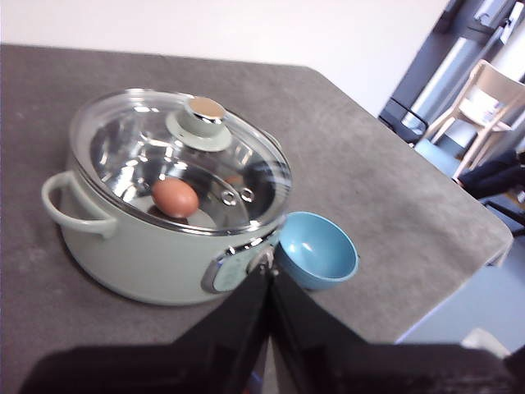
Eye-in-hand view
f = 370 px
What's the spacing between the jaw tips and the egg at pixel [175, 197], in cm? Just the number. -> 31.5
lateral delta fingertips to the lid at pixel [137, 137]
Answer in cm. Just the number. Count right as positive. -> -15.7
Guess how far the lid at pixel [137, 137] is from the lens. Answer in cm. Just the number. -> 44.8
